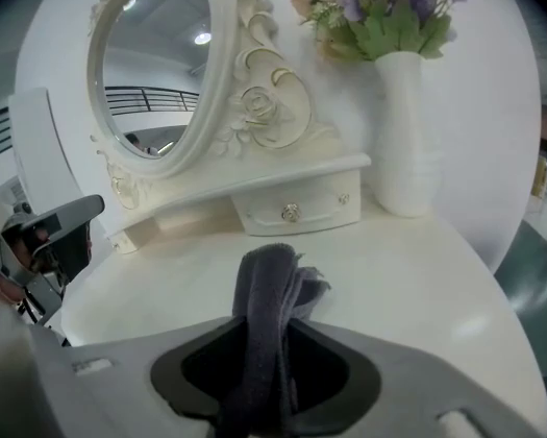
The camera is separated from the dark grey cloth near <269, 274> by 10.5 centimeters.
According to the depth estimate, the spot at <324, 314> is 11.3 centimeters from the camera.
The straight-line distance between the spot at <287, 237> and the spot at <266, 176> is 9.1 centimeters.
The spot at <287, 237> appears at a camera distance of 22.2 centimeters.
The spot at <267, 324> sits 8.5 centimeters from the camera.
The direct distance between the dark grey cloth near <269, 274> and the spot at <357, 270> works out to 9.5 centimeters.
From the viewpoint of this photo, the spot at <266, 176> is 17.5 centimeters away.
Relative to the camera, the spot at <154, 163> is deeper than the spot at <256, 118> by 9.5 centimeters.
